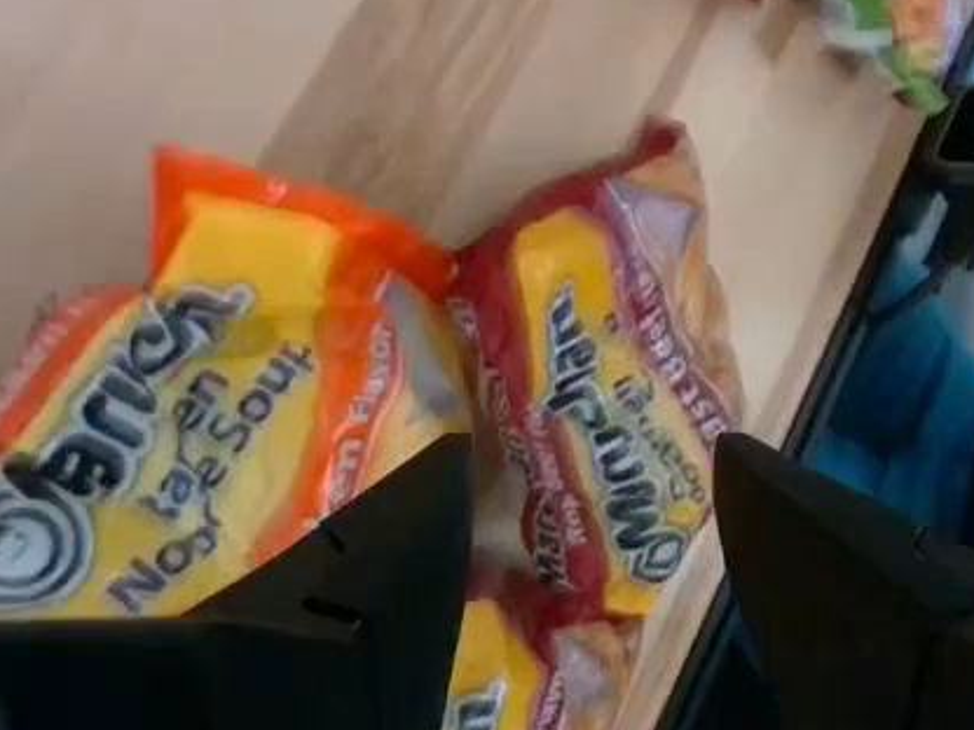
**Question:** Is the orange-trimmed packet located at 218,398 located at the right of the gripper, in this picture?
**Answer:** no

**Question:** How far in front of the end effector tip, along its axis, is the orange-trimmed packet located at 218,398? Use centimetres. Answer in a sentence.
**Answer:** Looking down the gripper's axis, the fingertips are behind the orange-trimmed packet located at 218,398 by 3.5 centimetres.

